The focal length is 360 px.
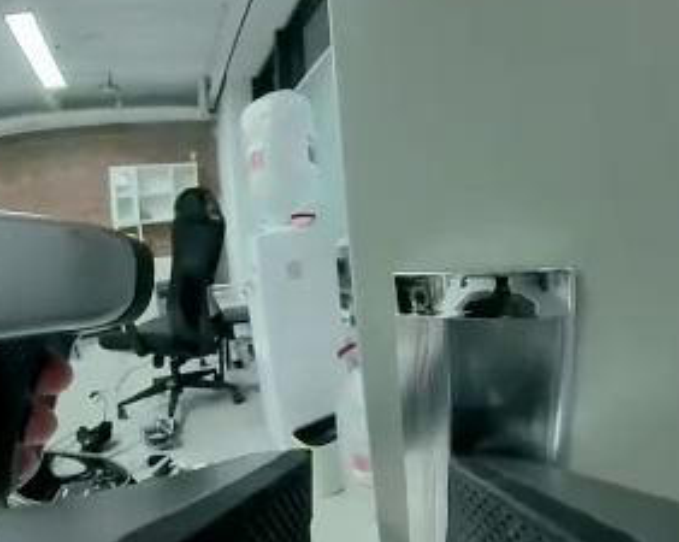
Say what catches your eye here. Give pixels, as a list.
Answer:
- single shiny rectangular handle plate [494,372]

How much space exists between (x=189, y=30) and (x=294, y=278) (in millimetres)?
3050

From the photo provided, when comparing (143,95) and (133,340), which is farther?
(143,95)

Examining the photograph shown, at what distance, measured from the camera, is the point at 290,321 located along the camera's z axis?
1.189 metres

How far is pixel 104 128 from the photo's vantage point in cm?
373.2

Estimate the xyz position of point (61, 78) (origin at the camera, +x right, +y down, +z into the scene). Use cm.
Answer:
(-246.2, -167.6, 262.3)

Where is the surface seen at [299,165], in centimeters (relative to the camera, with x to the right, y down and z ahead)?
(-14.0, -36.7, 124.4)

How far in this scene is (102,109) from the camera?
352.7 centimetres

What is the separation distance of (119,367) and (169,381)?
1.203 meters

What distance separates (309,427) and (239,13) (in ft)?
9.682

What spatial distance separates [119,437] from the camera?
1.508 meters

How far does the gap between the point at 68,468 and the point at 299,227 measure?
4.144 feet

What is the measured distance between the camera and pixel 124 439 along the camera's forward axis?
148.8cm

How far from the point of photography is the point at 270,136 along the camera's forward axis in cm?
121.6

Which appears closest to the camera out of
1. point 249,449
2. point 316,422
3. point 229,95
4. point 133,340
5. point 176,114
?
point 316,422

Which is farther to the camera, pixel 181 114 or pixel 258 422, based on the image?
pixel 181 114

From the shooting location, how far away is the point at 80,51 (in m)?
2.789

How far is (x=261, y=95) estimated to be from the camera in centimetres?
351.0
